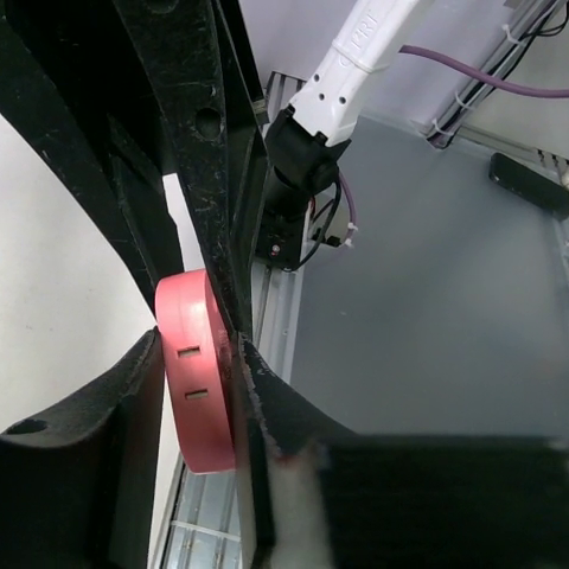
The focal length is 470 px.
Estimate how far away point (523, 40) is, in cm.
62.1
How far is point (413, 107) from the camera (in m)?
0.778
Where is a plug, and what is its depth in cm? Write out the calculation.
Position in the image: (198, 379)
Endpoints: (183, 274), (216, 472)
Apparent size = sqrt((216 - 183)**2 + (472 - 274)**2) = 201 px
True size ~ 6.0 cm
Depth = focal length * true size / apparent size = 470 * 6.0 / 201 = 14.0 cm
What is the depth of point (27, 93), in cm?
11.4
